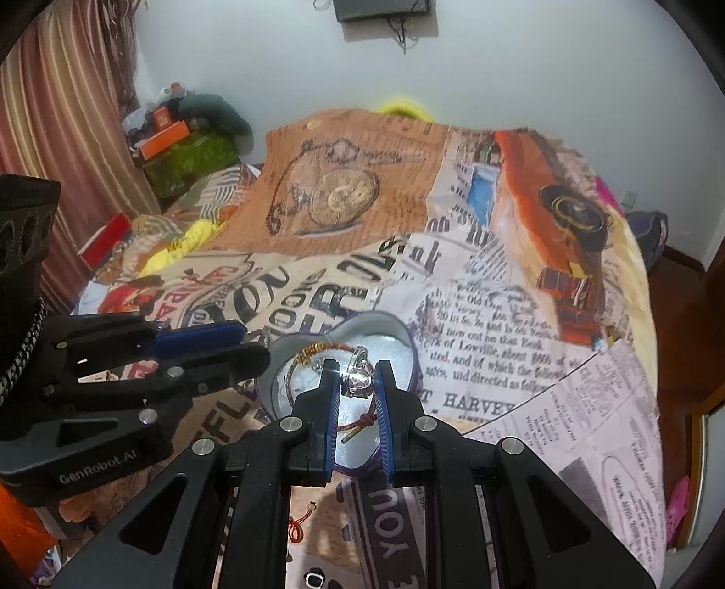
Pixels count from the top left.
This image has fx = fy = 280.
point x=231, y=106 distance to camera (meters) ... 1.280
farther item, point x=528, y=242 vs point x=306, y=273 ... point x=528, y=242
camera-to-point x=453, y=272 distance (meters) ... 0.298
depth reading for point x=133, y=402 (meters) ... 0.073
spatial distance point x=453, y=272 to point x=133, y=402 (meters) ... 0.297
